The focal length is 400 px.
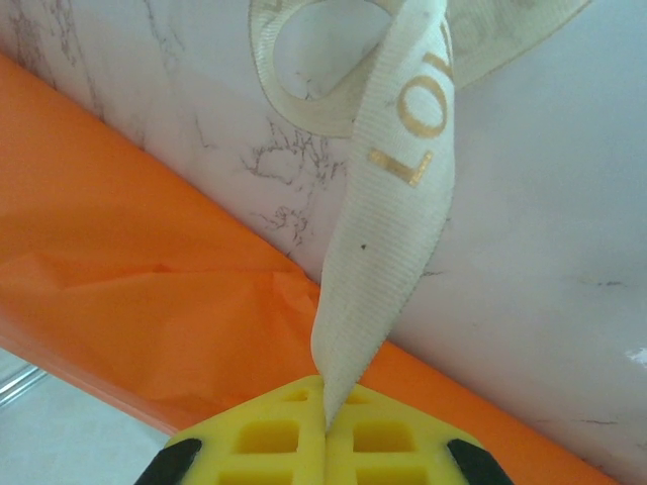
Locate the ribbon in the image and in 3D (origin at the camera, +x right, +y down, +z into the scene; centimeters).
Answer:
(395, 233), at (1.1, -0.2, 6.1)

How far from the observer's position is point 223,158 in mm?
176

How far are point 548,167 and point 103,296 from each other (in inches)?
6.90

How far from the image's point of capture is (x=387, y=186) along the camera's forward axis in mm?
62

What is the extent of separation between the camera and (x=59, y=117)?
0.22 m

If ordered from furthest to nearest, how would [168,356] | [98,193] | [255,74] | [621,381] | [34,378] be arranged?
1. [34,378]
2. [98,193]
3. [168,356]
4. [255,74]
5. [621,381]

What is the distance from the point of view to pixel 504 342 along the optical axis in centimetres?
13.3

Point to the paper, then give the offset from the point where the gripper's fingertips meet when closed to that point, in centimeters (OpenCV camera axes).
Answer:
[130, 303], offset (-8.6, -1.0, 8.3)

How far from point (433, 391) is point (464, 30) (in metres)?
0.13

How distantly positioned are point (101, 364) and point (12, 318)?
41mm

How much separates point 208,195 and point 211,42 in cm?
7.6

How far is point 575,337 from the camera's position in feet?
0.38

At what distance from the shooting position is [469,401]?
15.4cm

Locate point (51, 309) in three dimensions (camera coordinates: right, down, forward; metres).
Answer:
(-0.115, 0.027, 0.166)

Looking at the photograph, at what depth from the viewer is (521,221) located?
0.353 ft

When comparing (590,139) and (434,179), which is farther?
(590,139)

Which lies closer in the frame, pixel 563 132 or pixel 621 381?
pixel 563 132

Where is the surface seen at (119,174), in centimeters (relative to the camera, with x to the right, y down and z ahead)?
(-10.5, -3.7, 20.4)

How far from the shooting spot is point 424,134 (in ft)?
0.20
